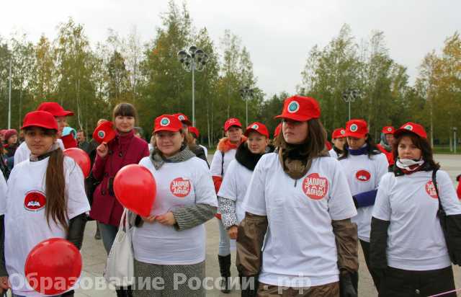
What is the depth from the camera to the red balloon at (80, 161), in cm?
383.6
